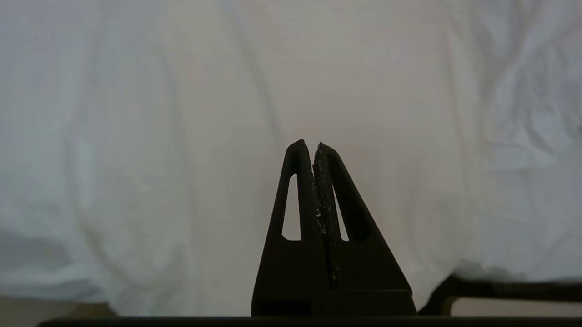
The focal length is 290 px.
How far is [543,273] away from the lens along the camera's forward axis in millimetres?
346

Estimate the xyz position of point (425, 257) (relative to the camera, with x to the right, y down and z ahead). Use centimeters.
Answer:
(15.0, 10.4, 32.2)

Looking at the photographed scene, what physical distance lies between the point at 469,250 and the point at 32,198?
42.8cm

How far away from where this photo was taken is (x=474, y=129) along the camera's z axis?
0.330m

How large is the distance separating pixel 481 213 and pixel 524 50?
0.194 m

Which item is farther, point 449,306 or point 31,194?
point 449,306

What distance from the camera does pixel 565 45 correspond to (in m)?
0.315

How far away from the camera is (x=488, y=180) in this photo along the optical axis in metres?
0.321

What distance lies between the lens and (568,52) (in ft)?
1.026

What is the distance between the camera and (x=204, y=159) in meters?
0.295

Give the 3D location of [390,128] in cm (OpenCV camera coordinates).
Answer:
(11.3, -4.1, 33.3)

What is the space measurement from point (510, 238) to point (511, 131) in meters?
0.122

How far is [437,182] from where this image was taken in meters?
0.320

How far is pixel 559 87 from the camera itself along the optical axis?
0.306 meters

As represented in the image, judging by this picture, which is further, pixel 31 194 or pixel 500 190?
pixel 500 190

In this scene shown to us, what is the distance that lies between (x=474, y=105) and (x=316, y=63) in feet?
0.636

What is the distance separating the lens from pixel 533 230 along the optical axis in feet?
1.074

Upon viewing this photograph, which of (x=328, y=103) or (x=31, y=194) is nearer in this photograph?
(x=31, y=194)

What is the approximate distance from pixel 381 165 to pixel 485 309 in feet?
0.734

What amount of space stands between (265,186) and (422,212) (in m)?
0.171

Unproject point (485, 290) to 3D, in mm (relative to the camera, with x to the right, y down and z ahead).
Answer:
(247, 161, 365)
